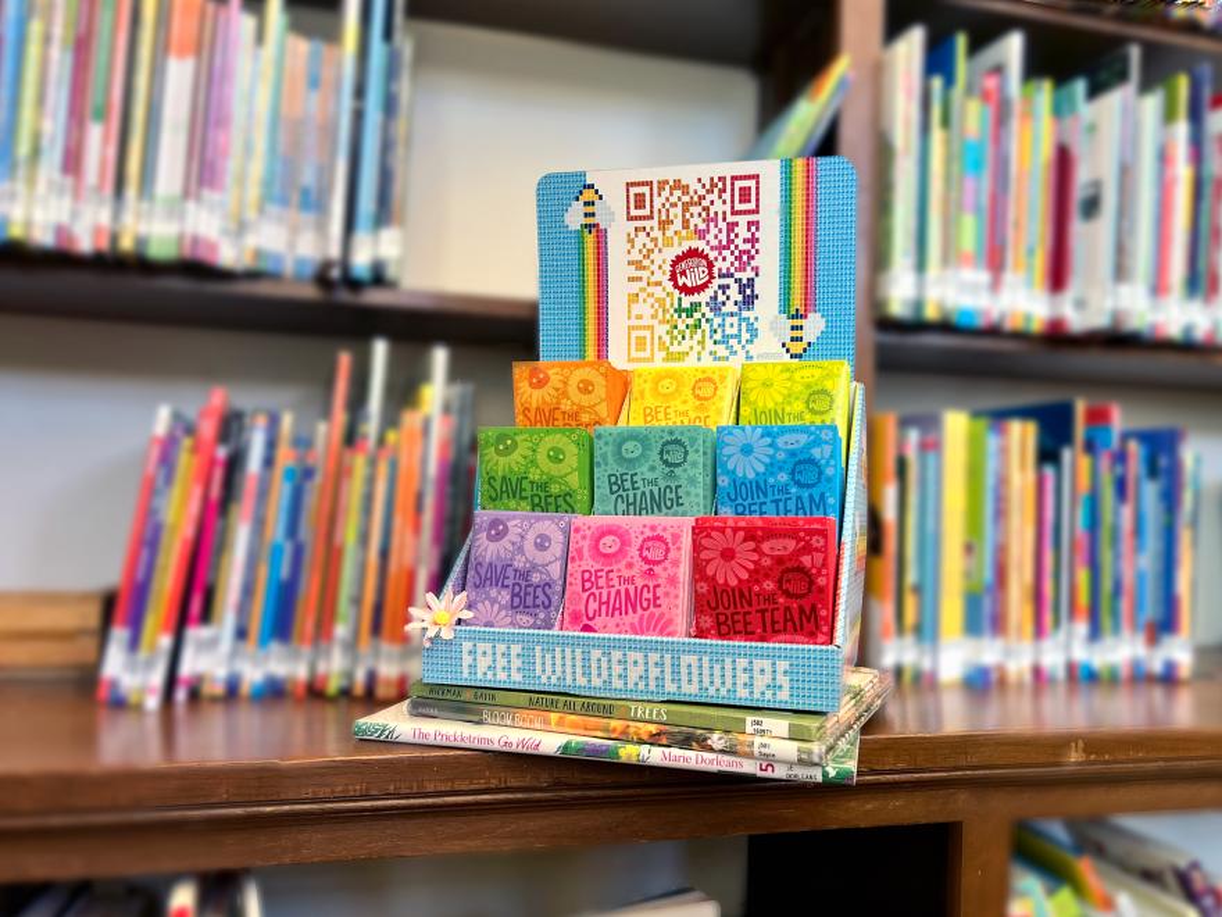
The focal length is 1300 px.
how long is the hardcover book located at (685, 714) actually, not in the image
about 253mm

Guess the length of the colorful book cover located at (590, 749).
about 279mm

Can you measure the hardcover book located at (685, 714) to the purple seed packet located at (517, 568)?
about 127mm

Tell me the width of the purple seed packet located at (517, 568) in the real world.
about 66mm

